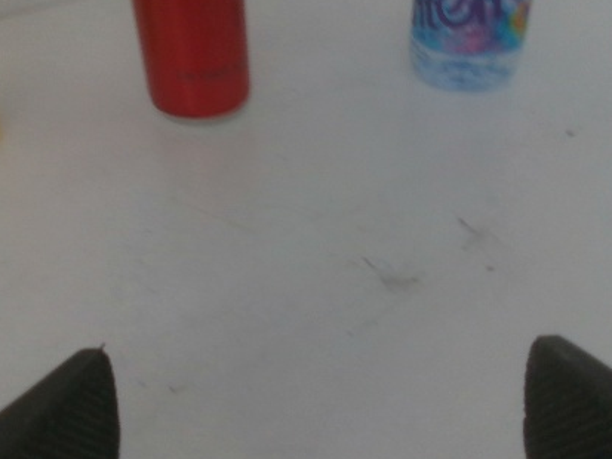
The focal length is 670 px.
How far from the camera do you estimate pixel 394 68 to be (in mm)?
421

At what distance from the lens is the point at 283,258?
0.283 meters

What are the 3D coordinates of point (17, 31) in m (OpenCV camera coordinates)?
(-0.199, -0.136, 0.461)

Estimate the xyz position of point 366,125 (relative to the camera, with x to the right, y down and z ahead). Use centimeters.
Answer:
(3.3, -5.8, 36.9)

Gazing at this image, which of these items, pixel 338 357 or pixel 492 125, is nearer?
pixel 338 357

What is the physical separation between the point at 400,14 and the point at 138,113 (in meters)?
0.219

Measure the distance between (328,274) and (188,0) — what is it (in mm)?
150

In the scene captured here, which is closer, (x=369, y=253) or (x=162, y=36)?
(x=369, y=253)

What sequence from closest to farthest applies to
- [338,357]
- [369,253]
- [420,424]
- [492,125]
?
[420,424], [338,357], [369,253], [492,125]

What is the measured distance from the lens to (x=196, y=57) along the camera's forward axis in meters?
0.339

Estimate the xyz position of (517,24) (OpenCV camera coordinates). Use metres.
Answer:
(0.112, -0.109, 0.356)

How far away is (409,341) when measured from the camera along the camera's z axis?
247 mm

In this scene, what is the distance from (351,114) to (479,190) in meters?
0.093

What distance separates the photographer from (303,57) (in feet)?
1.424

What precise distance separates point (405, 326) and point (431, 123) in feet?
0.501

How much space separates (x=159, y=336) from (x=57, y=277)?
0.056 meters

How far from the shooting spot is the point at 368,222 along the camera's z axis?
30.1cm

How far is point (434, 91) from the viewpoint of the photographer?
1.306 feet

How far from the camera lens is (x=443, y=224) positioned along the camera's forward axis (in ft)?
0.987

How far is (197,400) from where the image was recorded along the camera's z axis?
227 mm

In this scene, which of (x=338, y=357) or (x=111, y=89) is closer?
(x=338, y=357)

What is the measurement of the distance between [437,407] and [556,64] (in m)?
0.285

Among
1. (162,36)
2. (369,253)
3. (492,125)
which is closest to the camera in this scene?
(369,253)
